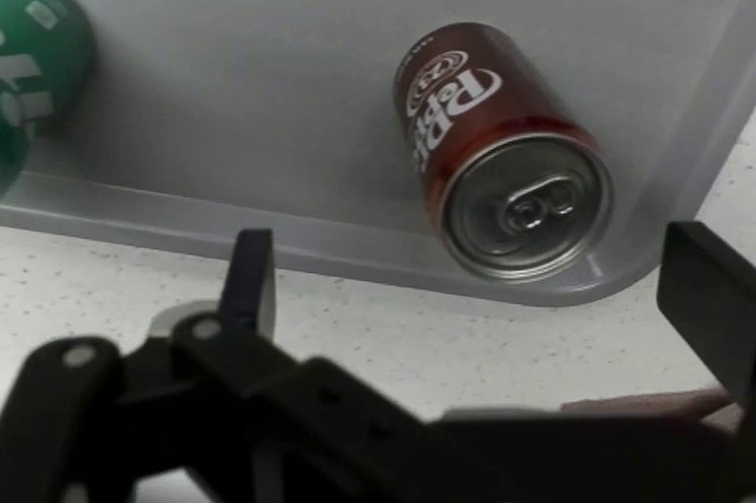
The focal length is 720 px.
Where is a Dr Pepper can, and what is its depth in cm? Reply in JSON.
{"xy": [502, 147], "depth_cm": 21.2}
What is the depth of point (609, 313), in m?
0.38
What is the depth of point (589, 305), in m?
0.38
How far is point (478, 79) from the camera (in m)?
0.24
